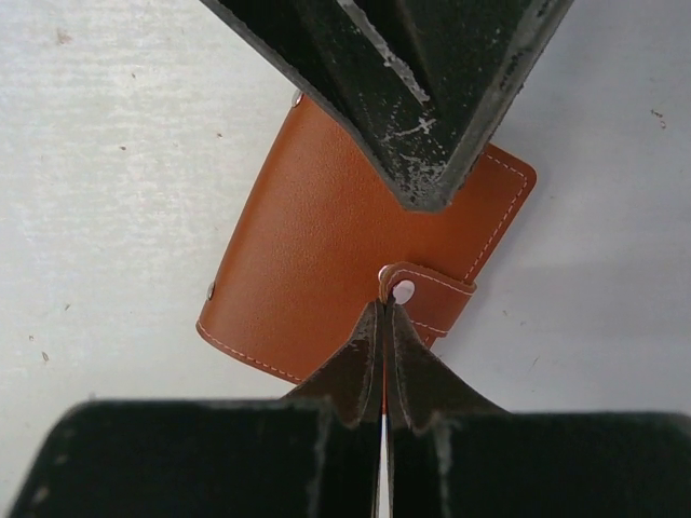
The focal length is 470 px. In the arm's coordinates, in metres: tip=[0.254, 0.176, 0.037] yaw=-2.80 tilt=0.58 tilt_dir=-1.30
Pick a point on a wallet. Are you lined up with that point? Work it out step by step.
Wallet: pixel (329, 243)
Where the gripper would land: (381, 281)
Offset right in the image ≈ -0.017 m
Offset up in the image ≈ 0.022 m
Image right, in the arm's axes = (cos(yaw), sin(yaw)) = (cos(-2.80), sin(-2.80)) = (-0.942, -0.335)
Image up, in the arm's axes = (-sin(yaw), cos(yaw)) = (0.335, -0.942)
Move = offset right · image right + offset up · image up = -0.017 · (-0.942, -0.335) + 0.022 · (0.335, -0.942) = (0.023, -0.015) m
Goal = tip + move = (0.254, 0.176) + (0.023, -0.015) = (0.277, 0.161) m
Length of the move = √(0.023² + (-0.015)²) = 0.027 m
Lined up (within 0.02 m)? 0.027 ≥ 0.02, so no
